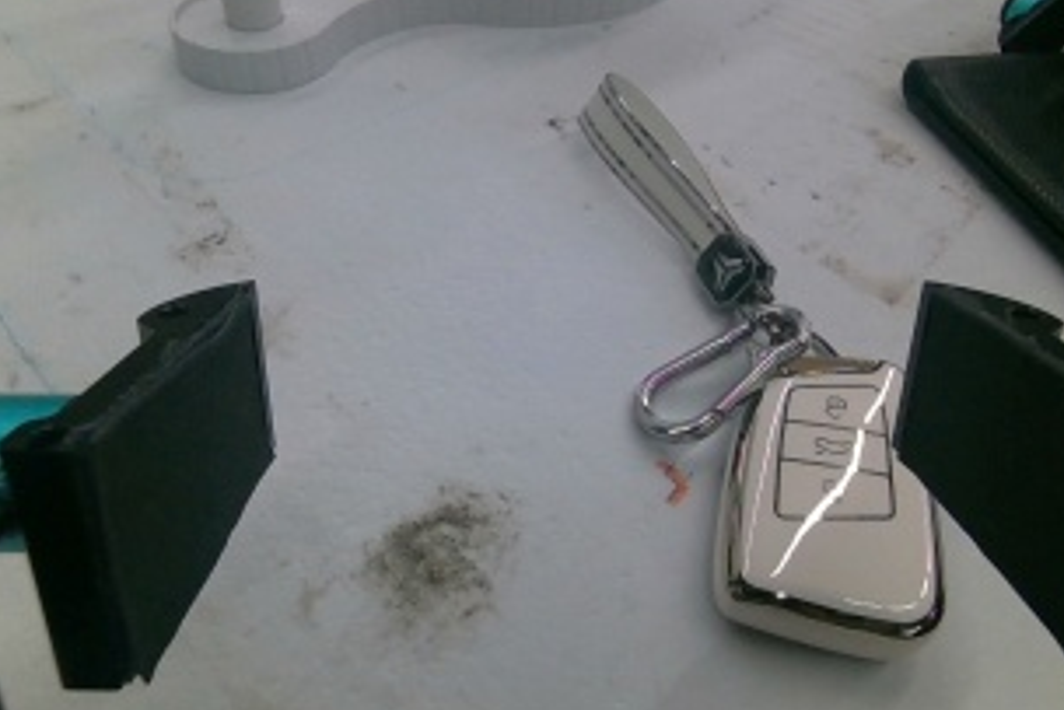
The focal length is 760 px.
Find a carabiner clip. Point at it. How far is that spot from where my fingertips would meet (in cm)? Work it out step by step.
Where the fingertips would meet: pixel (579, 361), depth ≈ 11.4 cm
Carabiner clip: pixel (775, 330), depth ≈ 18.1 cm
Forward = object depth - fingertip depth = 18.1 - 11.4 = 6.7 cm
Right of the fingertips ≈ 5.3 cm
Down from the fingertips ≈ -0.3 cm
Total distance = √(forward² + right² + down²) = √(6.7² + 5.3² + (-0.3)²) = 8.5 cm
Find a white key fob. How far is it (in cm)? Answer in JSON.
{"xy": [827, 529], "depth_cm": 14.7}
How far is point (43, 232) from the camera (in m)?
0.21
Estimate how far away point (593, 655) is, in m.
0.14
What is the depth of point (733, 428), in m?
0.18
